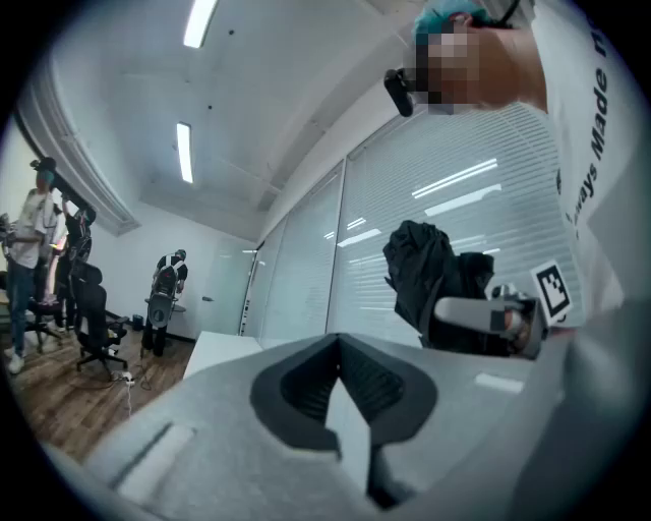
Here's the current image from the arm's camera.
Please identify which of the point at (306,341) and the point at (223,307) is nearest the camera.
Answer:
The point at (306,341) is closer to the camera.
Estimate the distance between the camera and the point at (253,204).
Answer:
About 3.38 m from the camera.
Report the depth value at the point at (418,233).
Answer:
About 0.18 m.
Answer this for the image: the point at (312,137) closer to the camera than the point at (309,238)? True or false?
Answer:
false
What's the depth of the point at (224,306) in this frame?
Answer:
2.70 m.
